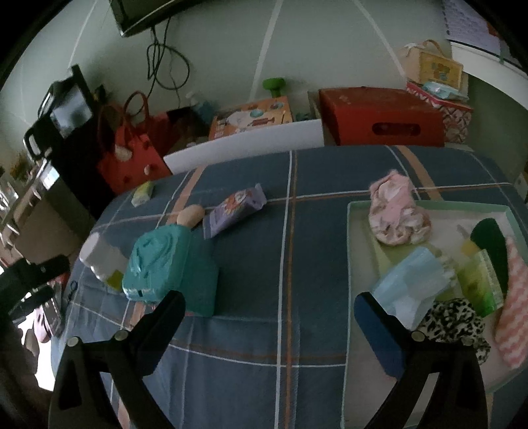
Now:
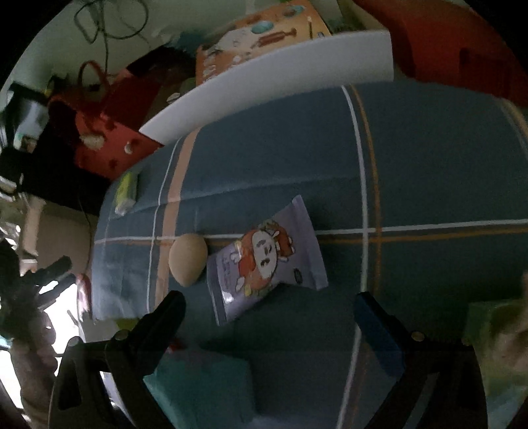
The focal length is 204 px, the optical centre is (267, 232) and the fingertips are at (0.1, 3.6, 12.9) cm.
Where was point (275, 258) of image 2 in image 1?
[245, 196]
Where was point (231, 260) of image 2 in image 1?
[221, 207]
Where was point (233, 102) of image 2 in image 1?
[229, 154]
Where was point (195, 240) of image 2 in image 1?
[198, 208]
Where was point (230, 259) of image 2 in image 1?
[220, 207]
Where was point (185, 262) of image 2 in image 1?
[189, 216]
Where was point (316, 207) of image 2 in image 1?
[265, 192]
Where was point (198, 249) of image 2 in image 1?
[199, 211]
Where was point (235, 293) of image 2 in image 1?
[221, 218]
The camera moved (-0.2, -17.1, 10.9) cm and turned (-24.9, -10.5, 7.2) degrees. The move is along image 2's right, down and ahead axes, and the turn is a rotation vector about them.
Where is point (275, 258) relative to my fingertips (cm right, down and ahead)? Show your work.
Match in image 1: (245, 196)
Lens distortion: small
Corrected for the turn = (245, 196) rotated by (24.9, 10.5, -7.2) degrees = (271, 92)
Shift in y = 92 - 258 = -166 px
Pixels from centre = 92 - 232 = -140 px
Depth = (focal length × move down - pixels from centre × move ahead) / shift = (204 × (-17.1) - (-140) × 10.9) / (-166) = (-3488.4 - (-1526)) / (-166) = -1962.4 / (-166) = 11.8 cm
Right of the camera = (x - centre x) × depth / focal length = (275 - 267) × 11.8 / 204 = 0.5 cm
Down from the camera = (y - centre y) × depth / focal length = (258 - 232) × 11.8 / 204 = 1.5 cm
From the fingertips = (right, down, depth) - fingertips = (0.5, 1.5, 11.8) - (0.1, 3.6, 12.9) = (0.4, -2.1, -1.1) cm
Between the fingers? no
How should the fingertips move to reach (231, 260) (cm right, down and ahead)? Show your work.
Match in image 1: (221, 207)
Lens distortion: small
Corrected for the turn = (221, 207) rotated by (24.9, 10.5, -7.2) degrees = (246, 112)
Shift in y = 112 - 260 = -148 px
Pixels from centre = 112 - 232 = -120 px
Depth = (focal length × move down - pixels from centre × move ahead) / shift = (204 × (-17.1) - (-120) × 10.9) / (-148) = (-3488.4 - (-1308)) / (-148) = -2180.4 / (-148) = 14.7 cm
Right of the camera = (x - centre x) × depth / focal length = (231 - 267) × 14.7 / 204 = -2.6 cm
Down from the camera = (y - centre y) × depth / focal length = (260 - 232) × 14.7 / 204 = 2.0 cm
From the fingertips = (right, down, depth) - fingertips = (-2.6, 2.0, 14.7) - (0.1, 3.6, 12.9) = (-2.7, -1.6, 1.8) cm
Between the fingers? no
